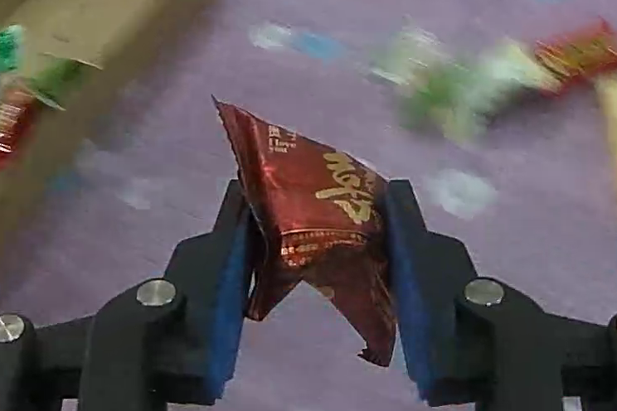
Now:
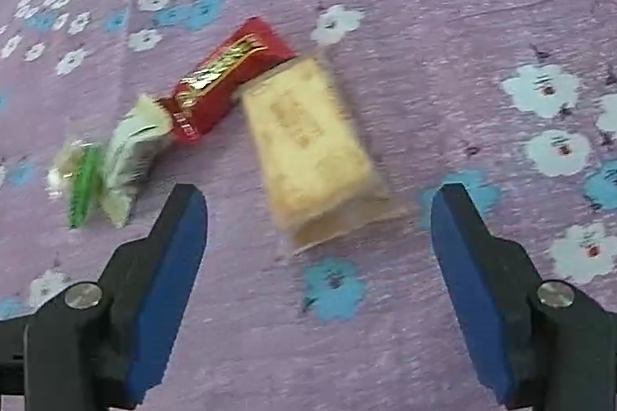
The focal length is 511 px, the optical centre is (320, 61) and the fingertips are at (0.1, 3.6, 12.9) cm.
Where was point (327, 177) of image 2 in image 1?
out of view
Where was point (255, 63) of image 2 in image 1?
[610, 59]
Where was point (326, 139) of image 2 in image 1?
out of view
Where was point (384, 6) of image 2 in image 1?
out of view
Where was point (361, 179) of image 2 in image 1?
out of view
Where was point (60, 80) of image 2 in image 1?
out of view
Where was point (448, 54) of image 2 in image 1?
out of view
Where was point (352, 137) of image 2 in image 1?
out of view
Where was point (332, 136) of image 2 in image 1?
out of view
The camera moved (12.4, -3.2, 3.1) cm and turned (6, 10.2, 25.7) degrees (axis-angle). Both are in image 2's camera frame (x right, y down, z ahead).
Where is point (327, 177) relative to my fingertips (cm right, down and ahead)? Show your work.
In image 1: out of view, so can't triangulate
Depth: about 16.7 cm
Right of the camera = (x - centre x) * depth / focal length = (327 - 320) * 16.7 / 511 = 0.2 cm
Down from the camera = (y - centre y) * depth / focal length = (177 - 61) * 16.7 / 511 = 3.8 cm
From the fingertips = (right, down, depth) - fingertips = (0.2, 3.8, 16.7) - (0.1, 3.6, 12.9) = (0.1, 0.2, 3.8) cm
Between the fingers? no
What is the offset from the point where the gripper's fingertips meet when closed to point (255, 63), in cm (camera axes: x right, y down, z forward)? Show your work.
In image 1: (610, 59)
Lens distortion: too large to triangulate
Depth: about 22.1 cm
Right of the camera = (x - centre x) * depth / focal length = (255 - 320) * 22.1 / 511 = -2.8 cm
Down from the camera = (y - centre y) * depth / focal length = (63 - 61) * 22.1 / 511 = 0.1 cm
From the fingertips = (right, down, depth) - fingertips = (-2.8, 0.1, 22.1) - (0.1, 3.6, 12.9) = (-2.9, -3.5, 9.2) cm
Between the fingers? no
